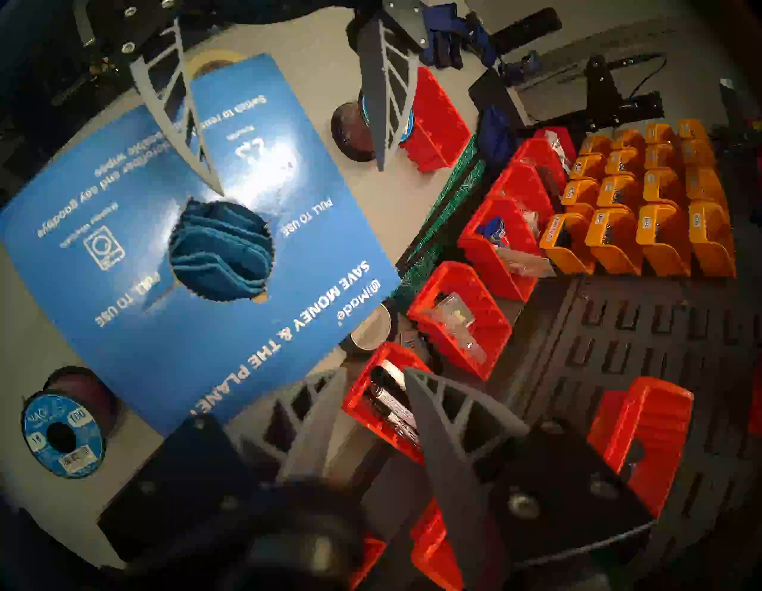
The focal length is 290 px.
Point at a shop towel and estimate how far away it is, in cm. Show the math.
Pixel: (223, 252)
Edge pixels: (215, 301), (226, 201)
Size in pixels = √((226 - 215)² + (301 - 201)²) = 101 px
Real size ≈ 5.6 cm
Depth = focal length × real size / size in pixels = 290 × 5.6 / 101 = 16.1 cm
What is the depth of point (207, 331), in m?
0.150
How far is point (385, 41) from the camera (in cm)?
12.7
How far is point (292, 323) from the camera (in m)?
0.177
